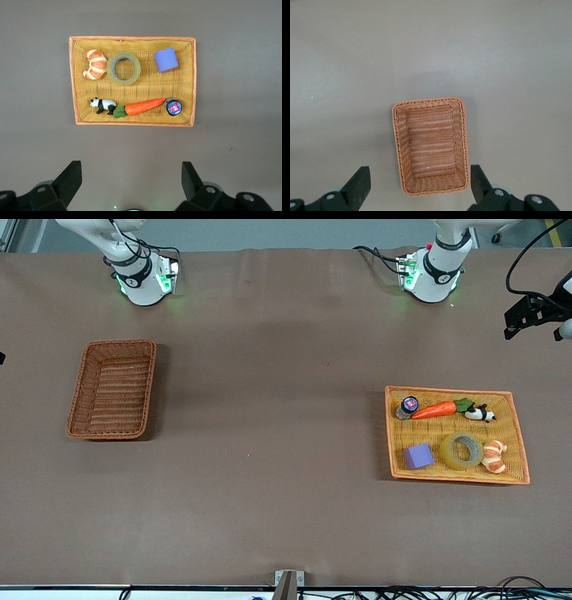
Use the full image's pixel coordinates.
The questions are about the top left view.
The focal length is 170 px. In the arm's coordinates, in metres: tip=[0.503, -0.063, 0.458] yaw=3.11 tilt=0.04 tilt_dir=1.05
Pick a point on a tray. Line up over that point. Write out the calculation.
Tray: pixel (131, 121)
Going straight down, the gripper lands at: (141, 109)
Offset right in the image ≈ -0.035 m
Offset up in the image ≈ -0.035 m
Image right, in the arm's axes = (cos(yaw), sin(yaw)) = (cos(3.11), sin(3.11)) = (-1.000, 0.032)
Image up, in the arm's axes = (-sin(yaw), cos(yaw)) = (-0.032, -1.000)
Move = offset right × image right + offset up × image up = -0.035 × (-1.000, 0.032) + (-0.035) × (-0.032, -1.000) = (0.036, 0.034) m
New position = tip + move = (0.503, -0.063) + (0.036, 0.034) = (0.539, -0.029) m
Length of the move = √(0.036² + 0.034²) = 0.050 m
Lined up already (within 0.02 m)? 0.050 ≥ 0.02, so no
